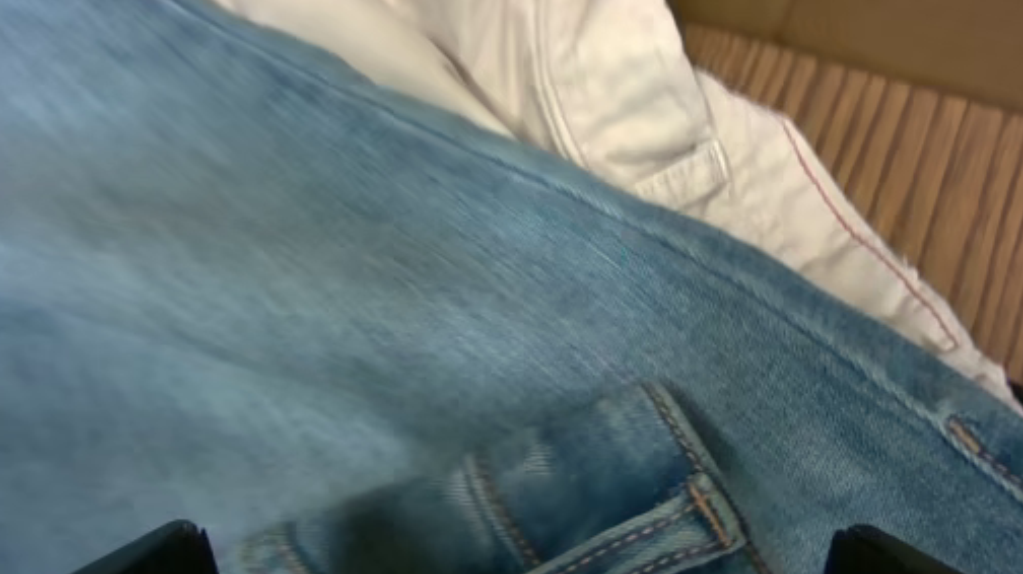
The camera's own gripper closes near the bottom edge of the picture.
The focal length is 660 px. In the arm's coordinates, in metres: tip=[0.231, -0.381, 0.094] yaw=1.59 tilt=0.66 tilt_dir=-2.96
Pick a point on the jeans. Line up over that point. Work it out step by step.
Jeans: pixel (268, 307)
Where the gripper would land: (539, 535)
Error right in the picture ≈ -0.065 m
Error up in the picture ≈ 0.049 m
Picture right, in the arm's axes = (cos(yaw), sin(yaw)) = (cos(1.59), sin(1.59)) = (-0.019, 1.000)
Picture up, in the arm's axes = (-sin(yaw), cos(yaw)) = (-1.000, -0.019)
Move = error right × picture right + error up × picture up = -0.065 × (-0.019, 1.000) + 0.049 × (-1.000, -0.019) = (-0.048, -0.066) m
Goal = tip + move = (0.231, -0.381) + (-0.048, -0.066) = (0.183, -0.447) m
Distance to move = √((-0.048)² + (-0.066)²) = 0.082 m
Already lined up (within 0.02 m)? 0.082 ≥ 0.02, so no
